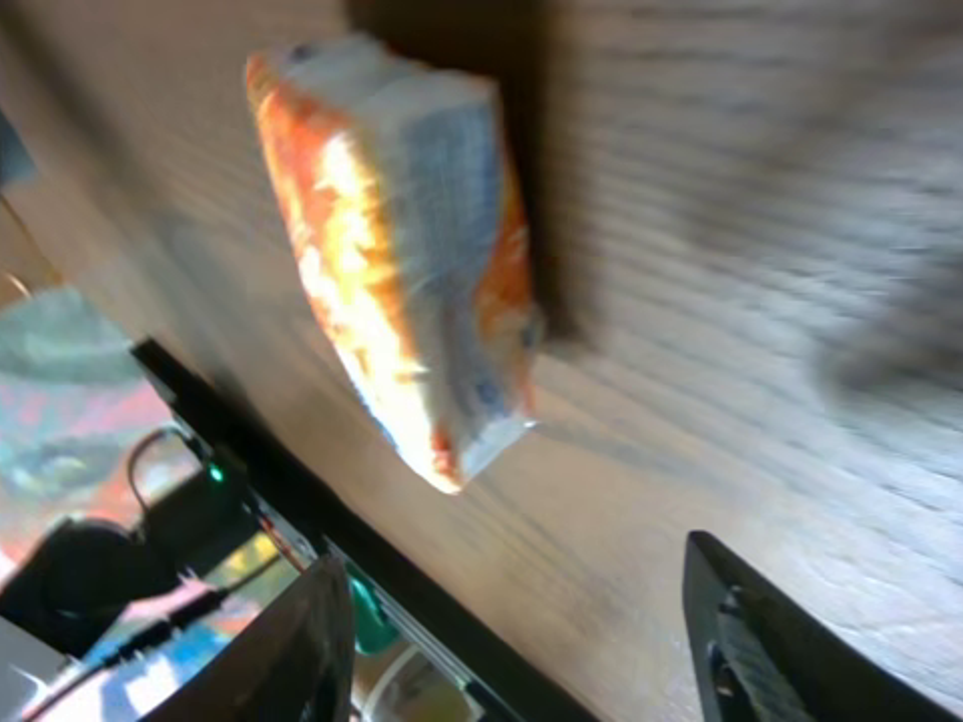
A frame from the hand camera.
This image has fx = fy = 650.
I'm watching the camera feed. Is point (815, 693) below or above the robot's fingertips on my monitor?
Below
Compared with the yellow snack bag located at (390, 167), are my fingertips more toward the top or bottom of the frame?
Bottom
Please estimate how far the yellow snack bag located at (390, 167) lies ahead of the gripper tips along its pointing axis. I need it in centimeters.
Approx. 1.5 cm
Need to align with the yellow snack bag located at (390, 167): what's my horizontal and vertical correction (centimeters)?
Left 1.4 cm and up 5.9 cm
